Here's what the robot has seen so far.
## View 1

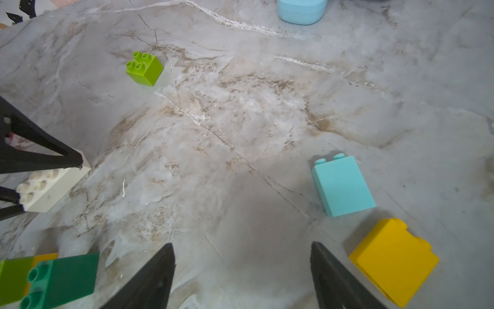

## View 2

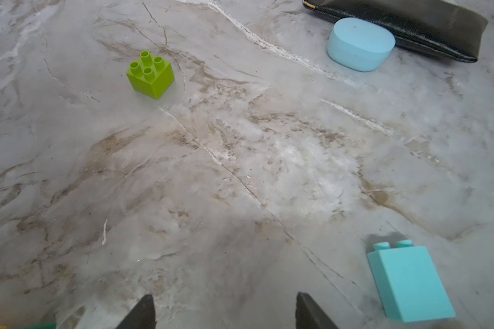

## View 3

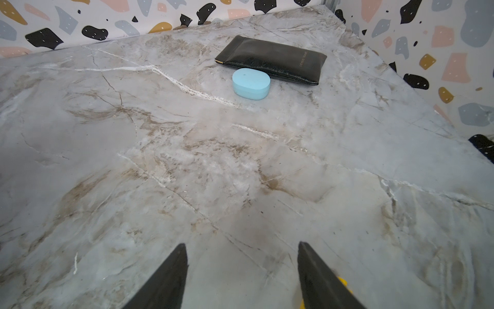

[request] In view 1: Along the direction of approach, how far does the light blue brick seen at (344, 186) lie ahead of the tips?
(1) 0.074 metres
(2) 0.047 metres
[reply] (2) 0.047 metres
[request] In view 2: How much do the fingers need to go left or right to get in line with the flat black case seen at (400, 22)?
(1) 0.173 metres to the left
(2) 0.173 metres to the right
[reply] (2) 0.173 metres to the right
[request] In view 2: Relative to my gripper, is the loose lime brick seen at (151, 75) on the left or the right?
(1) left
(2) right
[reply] (1) left
